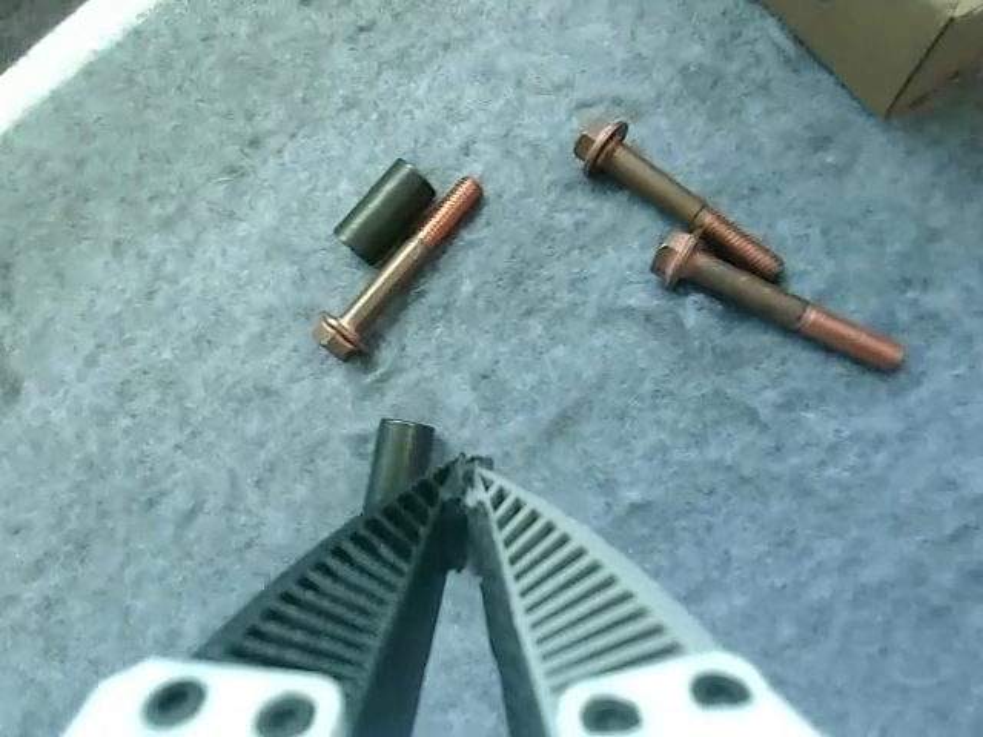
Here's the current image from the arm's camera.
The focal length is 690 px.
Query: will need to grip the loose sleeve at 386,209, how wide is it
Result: Approximately 2.0 cm.
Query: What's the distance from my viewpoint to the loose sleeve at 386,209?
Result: Approximately 23.0 cm.
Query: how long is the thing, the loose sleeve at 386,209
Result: Approximately 3.5 cm.
